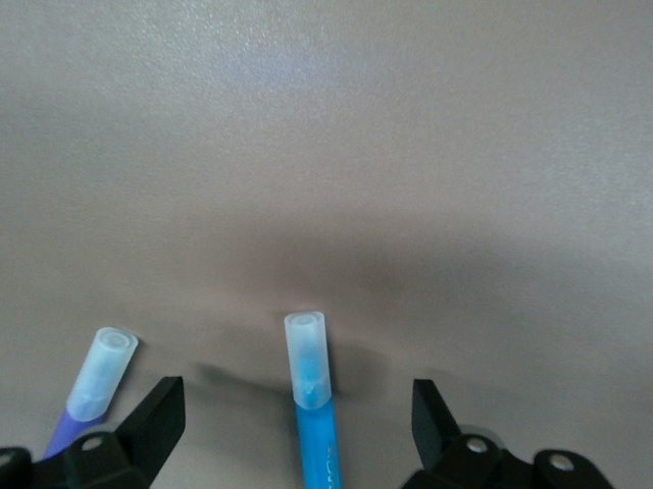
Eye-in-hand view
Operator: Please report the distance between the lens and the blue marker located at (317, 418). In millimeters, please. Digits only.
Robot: 158
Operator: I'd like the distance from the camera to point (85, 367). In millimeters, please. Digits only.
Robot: 154
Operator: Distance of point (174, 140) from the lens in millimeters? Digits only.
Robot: 143
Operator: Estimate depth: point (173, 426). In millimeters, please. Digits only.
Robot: 140
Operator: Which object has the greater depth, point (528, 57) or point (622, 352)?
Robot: point (622, 352)
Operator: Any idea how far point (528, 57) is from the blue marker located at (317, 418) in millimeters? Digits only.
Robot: 155
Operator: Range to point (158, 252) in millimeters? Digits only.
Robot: 152
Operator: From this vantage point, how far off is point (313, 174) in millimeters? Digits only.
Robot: 146
